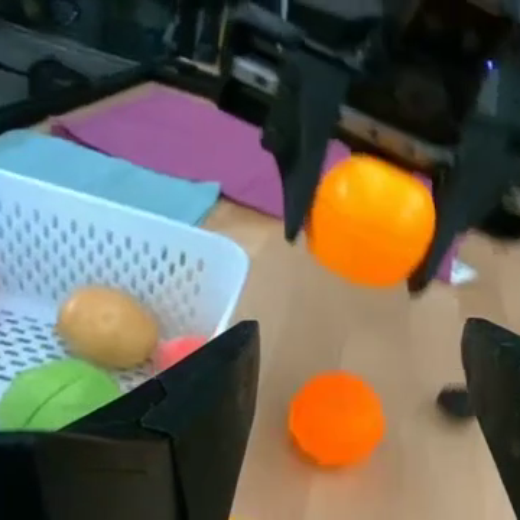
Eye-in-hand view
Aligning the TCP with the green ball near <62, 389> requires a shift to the left.
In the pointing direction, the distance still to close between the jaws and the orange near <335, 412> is 114 mm.
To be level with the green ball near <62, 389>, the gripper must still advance 82 mm.
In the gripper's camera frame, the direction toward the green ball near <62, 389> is down.
